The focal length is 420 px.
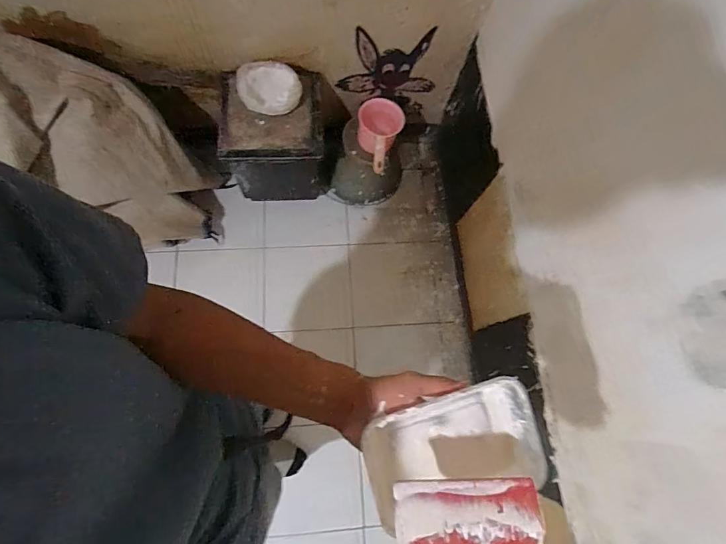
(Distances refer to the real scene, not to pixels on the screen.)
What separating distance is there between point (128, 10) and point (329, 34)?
520 mm

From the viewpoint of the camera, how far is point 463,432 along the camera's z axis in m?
0.453

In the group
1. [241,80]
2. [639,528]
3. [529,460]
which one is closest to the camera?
[529,460]

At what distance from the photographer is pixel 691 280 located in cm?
53.4

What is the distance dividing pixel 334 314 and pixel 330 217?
34.6 centimetres

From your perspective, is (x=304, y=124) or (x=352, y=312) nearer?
(x=304, y=124)

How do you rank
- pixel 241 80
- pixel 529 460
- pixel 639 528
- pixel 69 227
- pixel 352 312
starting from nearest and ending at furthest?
pixel 69 227 → pixel 529 460 → pixel 639 528 → pixel 241 80 → pixel 352 312

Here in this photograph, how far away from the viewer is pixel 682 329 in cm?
55.5

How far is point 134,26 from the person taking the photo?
3.605ft

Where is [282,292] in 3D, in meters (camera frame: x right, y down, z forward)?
(-0.283, 0.071, 1.470)

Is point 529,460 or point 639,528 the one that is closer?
point 529,460

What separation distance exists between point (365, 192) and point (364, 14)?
1.887 feet

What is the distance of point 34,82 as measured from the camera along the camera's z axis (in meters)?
0.932

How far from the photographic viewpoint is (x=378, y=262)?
149.6 centimetres

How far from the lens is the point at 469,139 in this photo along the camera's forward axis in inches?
60.58

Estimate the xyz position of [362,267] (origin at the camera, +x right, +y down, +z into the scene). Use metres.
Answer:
(-0.003, -0.018, 1.497)

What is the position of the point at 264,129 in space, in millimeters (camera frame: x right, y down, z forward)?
(-271, -394, 1134)

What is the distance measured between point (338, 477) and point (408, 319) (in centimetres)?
54.6

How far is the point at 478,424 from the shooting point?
0.455m

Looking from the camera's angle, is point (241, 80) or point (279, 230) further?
point (279, 230)

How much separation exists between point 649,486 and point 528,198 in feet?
1.909

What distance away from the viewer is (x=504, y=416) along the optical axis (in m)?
0.459

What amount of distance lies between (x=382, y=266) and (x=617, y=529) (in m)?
0.965
